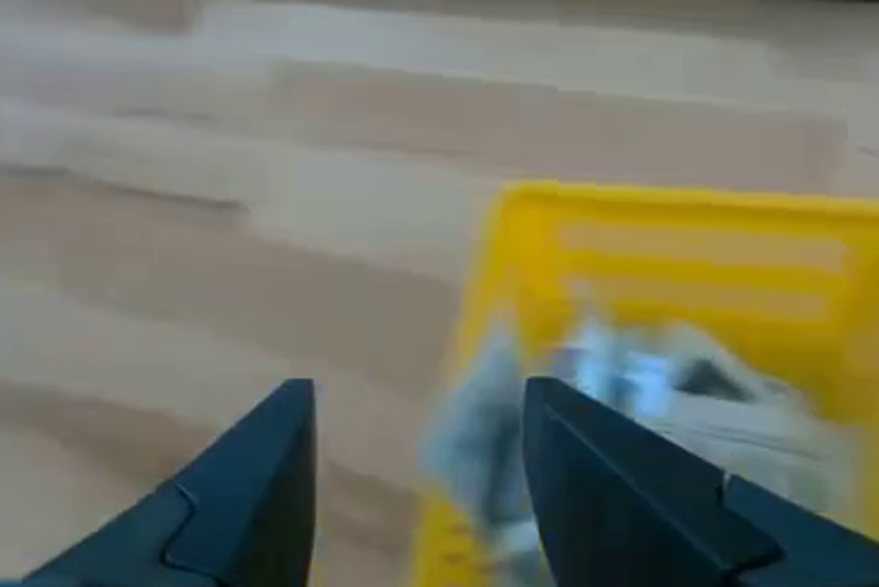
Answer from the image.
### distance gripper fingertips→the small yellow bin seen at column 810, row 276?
Distance is 16.1 centimeters.

